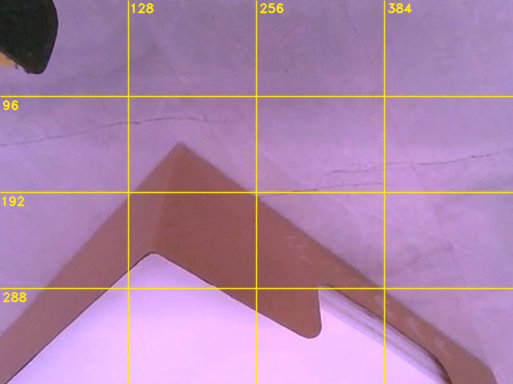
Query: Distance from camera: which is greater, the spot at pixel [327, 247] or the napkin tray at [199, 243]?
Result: The spot at pixel [327, 247]
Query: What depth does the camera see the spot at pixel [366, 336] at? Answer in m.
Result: 0.186 m
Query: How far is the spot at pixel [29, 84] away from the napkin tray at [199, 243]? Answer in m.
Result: 0.077 m
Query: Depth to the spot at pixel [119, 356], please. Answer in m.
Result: 0.188 m
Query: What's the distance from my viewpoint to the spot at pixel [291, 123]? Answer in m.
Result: 0.177 m
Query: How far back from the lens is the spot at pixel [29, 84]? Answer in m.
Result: 0.172 m
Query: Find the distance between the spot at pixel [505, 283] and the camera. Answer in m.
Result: 0.219 m
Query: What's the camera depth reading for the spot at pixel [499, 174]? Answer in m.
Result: 0.187 m
